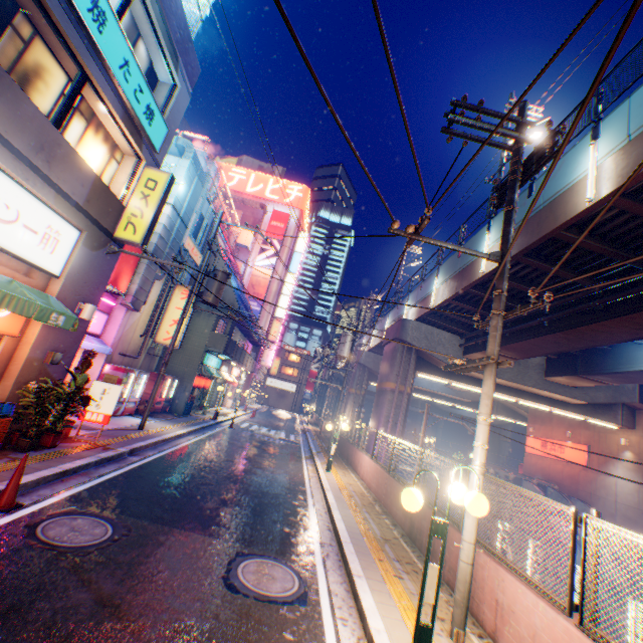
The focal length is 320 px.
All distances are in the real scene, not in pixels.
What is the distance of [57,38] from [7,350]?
6.71 m

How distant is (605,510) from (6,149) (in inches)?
1346

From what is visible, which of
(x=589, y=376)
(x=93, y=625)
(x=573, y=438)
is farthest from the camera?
(x=573, y=438)

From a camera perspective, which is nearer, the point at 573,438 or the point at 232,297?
the point at 232,297

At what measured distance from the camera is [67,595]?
3869 mm

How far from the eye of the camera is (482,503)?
13.0 feet

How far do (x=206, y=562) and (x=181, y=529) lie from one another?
1139 millimetres

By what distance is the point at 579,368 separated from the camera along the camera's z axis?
1808cm

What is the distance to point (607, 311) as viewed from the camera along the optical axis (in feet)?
36.2

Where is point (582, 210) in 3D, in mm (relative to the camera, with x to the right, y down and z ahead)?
(6994, -2978, 8625)

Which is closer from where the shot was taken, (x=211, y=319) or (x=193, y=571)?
(x=193, y=571)

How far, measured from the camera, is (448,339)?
20625 mm

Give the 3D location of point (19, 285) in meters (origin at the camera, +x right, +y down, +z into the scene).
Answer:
(-6.26, -0.74, 6.66)

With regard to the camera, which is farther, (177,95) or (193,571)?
(177,95)

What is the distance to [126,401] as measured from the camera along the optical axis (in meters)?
14.3

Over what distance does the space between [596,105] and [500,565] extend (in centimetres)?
1162

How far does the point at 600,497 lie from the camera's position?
2272cm

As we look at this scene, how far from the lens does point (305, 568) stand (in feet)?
19.5

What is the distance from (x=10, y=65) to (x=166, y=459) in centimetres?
1029

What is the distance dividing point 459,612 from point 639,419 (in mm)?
25738

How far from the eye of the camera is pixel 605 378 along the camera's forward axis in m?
17.4

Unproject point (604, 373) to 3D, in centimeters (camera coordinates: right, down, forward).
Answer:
(1458, 267, 1658)

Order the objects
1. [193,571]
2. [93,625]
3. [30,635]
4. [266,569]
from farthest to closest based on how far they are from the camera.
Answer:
[266,569]
[193,571]
[93,625]
[30,635]
